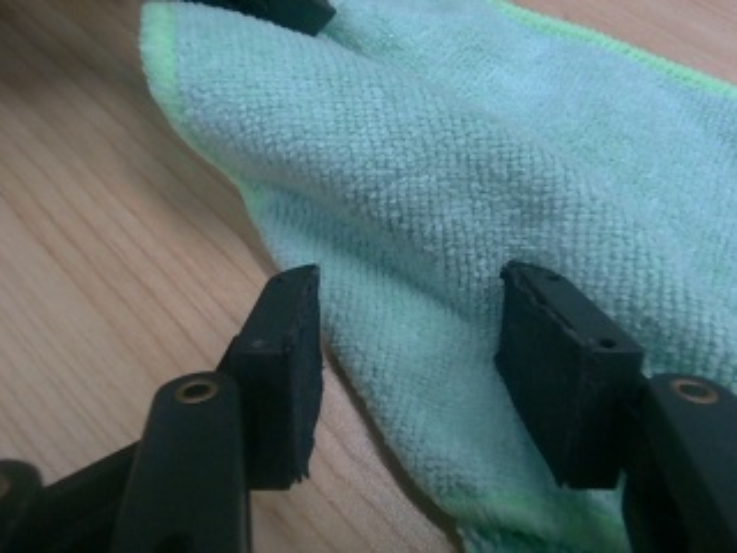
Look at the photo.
Is pixel [636, 190] set back farther from the camera than pixel [17, 61]? (Y/N)
N.

Pixel [321, 279] and pixel [680, 120]: which one is nearer to the camera?
Pixel [321, 279].

please estimate depth for pixel [272, 114]
9.8 centimetres.

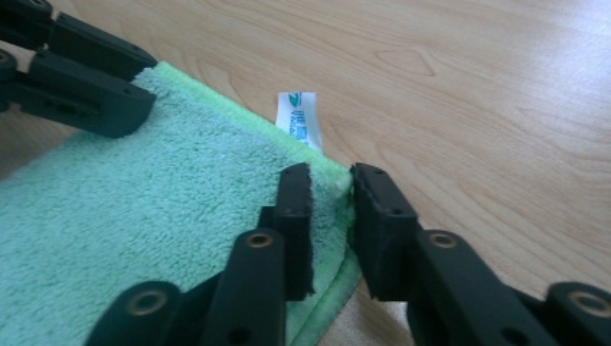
Is pixel [152, 273] set back farther from the camera than pixel [274, 52]? (Y/N)
N.

please estimate depth for pixel [294, 306]
7.9 centimetres.

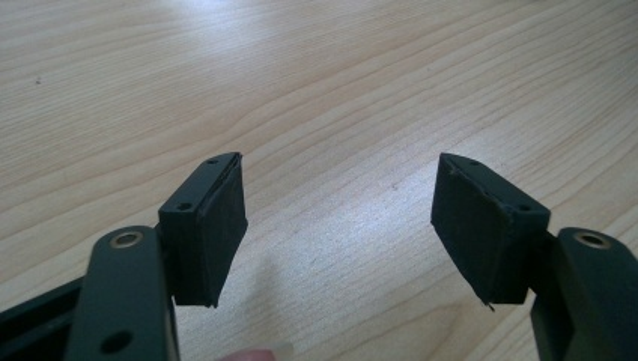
Is pixel [414, 38] set back farther from the camera than pixel [24, 286]? (Y/N)
Y.

please estimate depth for pixel [385, 131]
16.7 centimetres.

